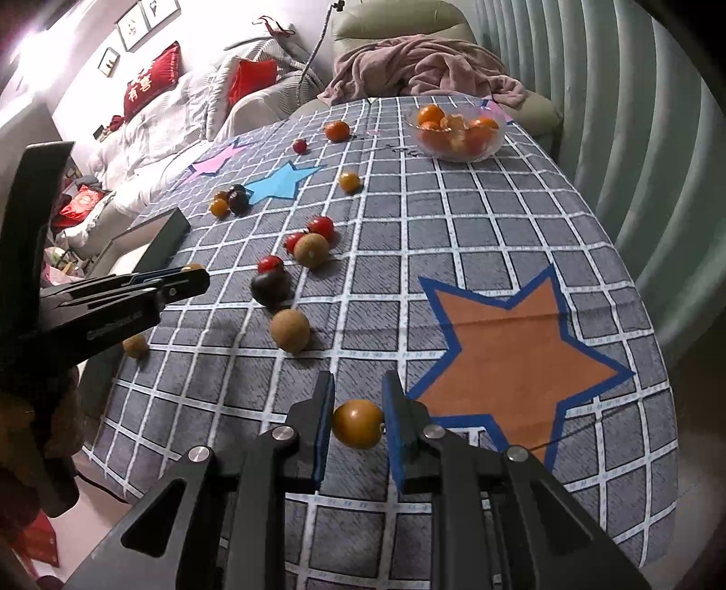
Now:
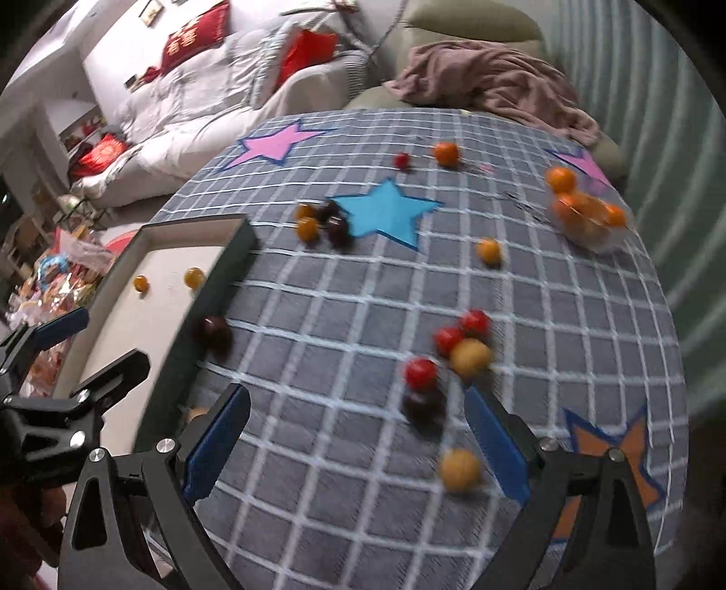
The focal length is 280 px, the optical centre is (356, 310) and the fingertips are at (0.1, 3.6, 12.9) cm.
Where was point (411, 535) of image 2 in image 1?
[258, 404]
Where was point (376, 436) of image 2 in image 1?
[240, 323]
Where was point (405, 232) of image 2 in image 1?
[289, 191]
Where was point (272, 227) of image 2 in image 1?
[200, 216]
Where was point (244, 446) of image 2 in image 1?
[158, 353]
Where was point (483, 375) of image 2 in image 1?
[331, 264]
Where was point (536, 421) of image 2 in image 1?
[382, 289]
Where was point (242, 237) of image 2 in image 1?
[175, 222]
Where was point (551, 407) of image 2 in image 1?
[402, 277]
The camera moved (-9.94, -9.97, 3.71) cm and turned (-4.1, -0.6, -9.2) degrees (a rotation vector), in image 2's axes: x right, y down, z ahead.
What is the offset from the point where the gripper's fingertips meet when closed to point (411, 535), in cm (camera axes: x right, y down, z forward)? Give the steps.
Match in image 1: (258, 404)
Lens distortion: too large to triangulate
Depth ≈ 12.5 cm
Right of the camera ≈ 3.3 cm
Down from the camera ≈ 13.5 cm
From the fingertips = (right, down, depth) - fingertips = (3.3, 13.5, 12.5) - (0.1, 3.6, 12.9) = (3.2, 9.9, -0.4) cm
Between the fingers? no
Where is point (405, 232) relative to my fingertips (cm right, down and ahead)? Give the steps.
Match in image 1: (289, 191)
Lens distortion: too large to triangulate
Depth ≈ 26.0 cm
Right of the camera ≈ 4.8 cm
Down from the camera ≈ -7.5 cm
From the fingertips = (right, down, depth) - fingertips = (4.8, -7.5, 26.0) - (0.1, 3.6, 12.9) = (4.7, -11.1, 13.1) cm
Between the fingers? no
